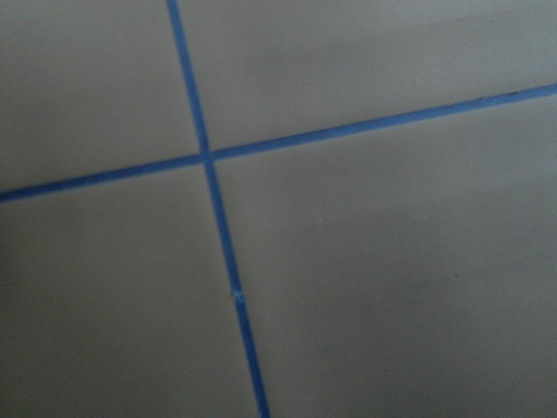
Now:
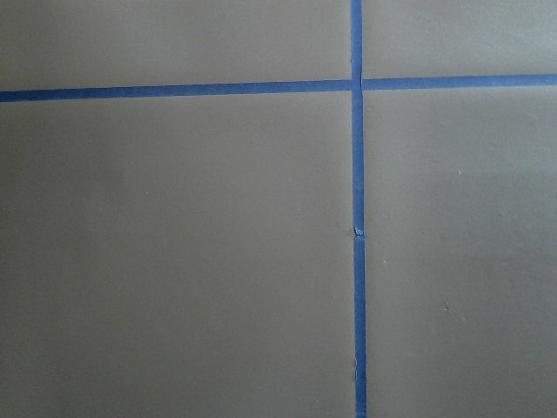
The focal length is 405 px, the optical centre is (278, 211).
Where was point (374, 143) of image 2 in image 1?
[236, 208]
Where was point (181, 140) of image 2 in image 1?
[48, 239]
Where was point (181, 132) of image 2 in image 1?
[46, 232]
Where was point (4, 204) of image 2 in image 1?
out of view
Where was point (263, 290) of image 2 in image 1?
[157, 368]
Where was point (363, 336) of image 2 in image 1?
[261, 391]
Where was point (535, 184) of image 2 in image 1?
[391, 219]
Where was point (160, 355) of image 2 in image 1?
out of view
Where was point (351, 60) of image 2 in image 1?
[198, 134]
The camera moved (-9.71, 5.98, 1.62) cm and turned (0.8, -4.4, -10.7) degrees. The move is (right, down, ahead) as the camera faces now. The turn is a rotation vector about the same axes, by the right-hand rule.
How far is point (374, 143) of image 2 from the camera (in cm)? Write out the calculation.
Same point in image 1: (236, 208)
Lens distortion: small
With the camera's turn undone = (236, 208) rotated by (-0.8, 4.4, 10.7) degrees = (268, 209)
Parallax in x = 268 - 374 = -106 px
Pixels from centre = 268 - 278 = -10 px
Depth = (focal length * move right - pixels from centre * move ahead) / parallax = (405 * (-9.71) - (-10) * 1.62) / (-106) = (-3932.55 - (-16.2)) / (-106) = -3916.35 / (-106) = 36.9 cm
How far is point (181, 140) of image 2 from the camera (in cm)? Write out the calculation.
Same point in image 1: (48, 239)
Lens distortion: small
With the camera's turn undone = (48, 239) rotated by (-0.8, 4.4, 10.7) degrees = (86, 205)
Parallax in x = 86 - 181 = -95 px
Pixels from centre = 86 - 278 = -192 px
Depth = (focal length * move right - pixels from centre * move ahead) / parallax = (405 * (-9.71) - (-192) * 1.62) / (-95) = (-3932.55 - (-311.04)) / (-95) = -3621.51 / (-95) = 38.1 cm
